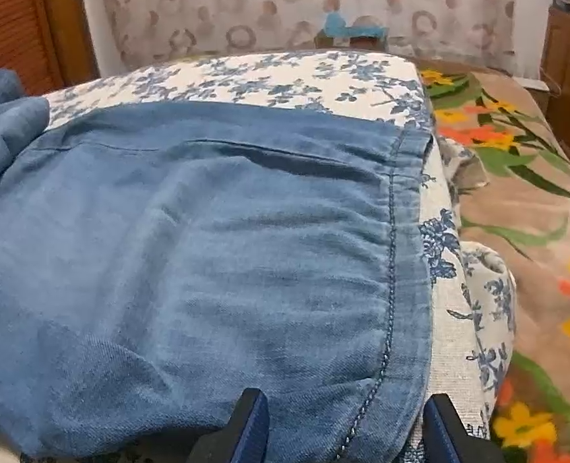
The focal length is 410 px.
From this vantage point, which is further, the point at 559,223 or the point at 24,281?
the point at 559,223

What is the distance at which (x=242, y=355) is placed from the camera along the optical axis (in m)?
0.14

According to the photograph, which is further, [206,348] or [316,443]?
[206,348]

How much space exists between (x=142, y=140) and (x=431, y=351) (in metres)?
0.24

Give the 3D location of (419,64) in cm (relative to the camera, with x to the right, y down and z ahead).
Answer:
(43.3, -58.9, 125.9)

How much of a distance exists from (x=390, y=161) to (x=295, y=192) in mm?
57

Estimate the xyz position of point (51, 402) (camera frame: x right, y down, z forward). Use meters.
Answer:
(-0.079, 0.051, 0.108)

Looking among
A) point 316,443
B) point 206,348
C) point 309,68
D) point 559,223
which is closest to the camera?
point 316,443

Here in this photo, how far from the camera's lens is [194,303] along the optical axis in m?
0.16

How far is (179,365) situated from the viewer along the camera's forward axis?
0.14 meters

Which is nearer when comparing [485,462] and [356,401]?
[485,462]

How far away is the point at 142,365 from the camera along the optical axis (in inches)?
4.80

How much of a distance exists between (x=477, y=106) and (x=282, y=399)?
1.04 m

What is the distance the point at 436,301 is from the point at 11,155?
1.093 feet

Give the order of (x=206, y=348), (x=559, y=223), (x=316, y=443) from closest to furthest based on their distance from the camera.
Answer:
(x=316, y=443)
(x=206, y=348)
(x=559, y=223)

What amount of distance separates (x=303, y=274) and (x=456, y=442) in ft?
0.31

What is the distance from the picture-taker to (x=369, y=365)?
12.8 centimetres

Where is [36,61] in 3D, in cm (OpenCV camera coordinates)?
(-87.5, -61.9, 112.9)

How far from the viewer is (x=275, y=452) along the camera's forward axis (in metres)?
0.11

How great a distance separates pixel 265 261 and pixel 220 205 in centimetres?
5.0

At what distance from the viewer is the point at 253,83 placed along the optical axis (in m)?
0.37

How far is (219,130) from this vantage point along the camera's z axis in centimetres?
26.5

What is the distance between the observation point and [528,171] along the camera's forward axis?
67.8cm
